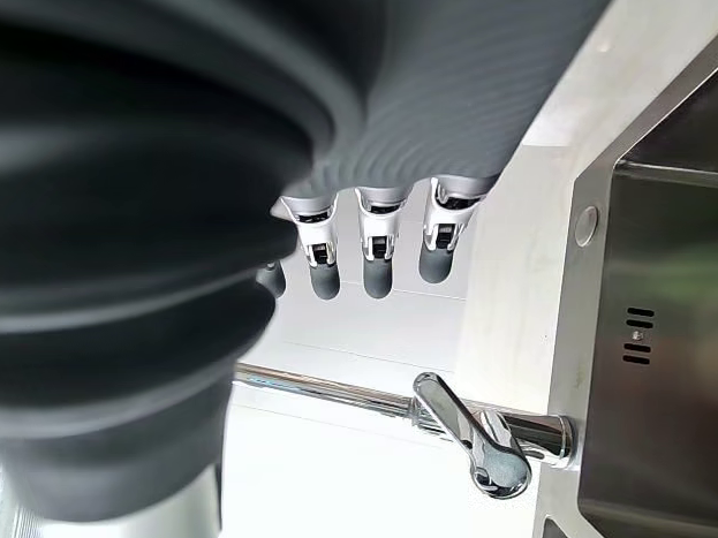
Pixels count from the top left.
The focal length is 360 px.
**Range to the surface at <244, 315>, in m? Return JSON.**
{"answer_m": 0.066}

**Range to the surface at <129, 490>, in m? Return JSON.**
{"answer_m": 0.060}

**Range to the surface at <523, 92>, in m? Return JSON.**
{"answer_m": 0.073}

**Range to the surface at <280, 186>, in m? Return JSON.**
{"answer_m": 0.068}

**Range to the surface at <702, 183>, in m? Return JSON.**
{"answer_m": 0.302}

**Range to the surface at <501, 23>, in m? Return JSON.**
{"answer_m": 0.061}

